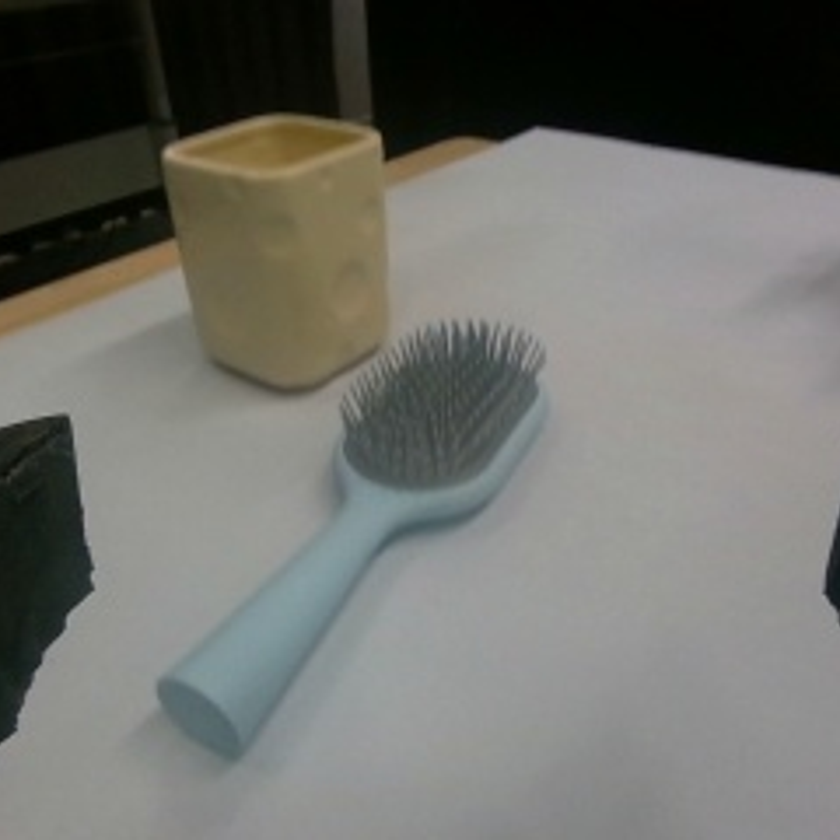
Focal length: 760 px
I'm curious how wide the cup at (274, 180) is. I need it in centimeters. To fit around the cup at (274, 180), the fingers should spread 9.7cm.
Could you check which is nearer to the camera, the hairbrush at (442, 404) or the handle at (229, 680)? Of the handle at (229, 680) and the hairbrush at (442, 404), the one nearer the lens is the handle.
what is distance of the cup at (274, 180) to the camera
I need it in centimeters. The camera is separated from the cup at (274, 180) by 31.6cm.
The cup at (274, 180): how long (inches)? The longest side of the cup at (274, 180) is approximately 5.6in.
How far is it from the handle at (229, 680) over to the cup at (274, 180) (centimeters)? Measured point to point, the handle at (229, 680) and the cup at (274, 180) are 20.3cm apart.
